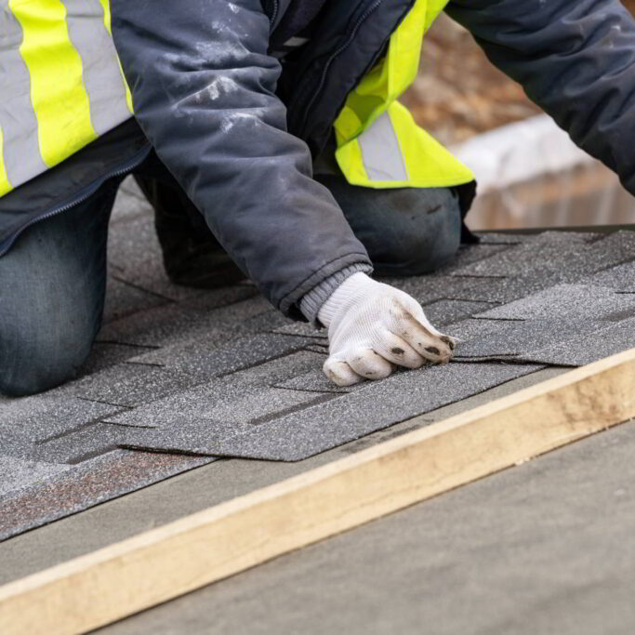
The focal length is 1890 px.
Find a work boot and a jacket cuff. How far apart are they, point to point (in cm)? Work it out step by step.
Work boot: at (187, 240), depth ~ 245.1 cm
Jacket cuff: at (327, 288), depth ~ 183.4 cm
Difference in the image plane ~ 24.2 cm
Depth difference = 245.1 - 183.4 = 61.7 cm
Straight-line distance = sqrt(difference in the image plane**2 + depth difference**2) = sqrt(24.2**2 + 61.7**2) = 66.3 cm
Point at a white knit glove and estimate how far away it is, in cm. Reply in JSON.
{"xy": [377, 332], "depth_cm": 176.0}
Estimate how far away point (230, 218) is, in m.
1.845
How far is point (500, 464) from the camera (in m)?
1.521
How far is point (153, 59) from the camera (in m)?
1.864
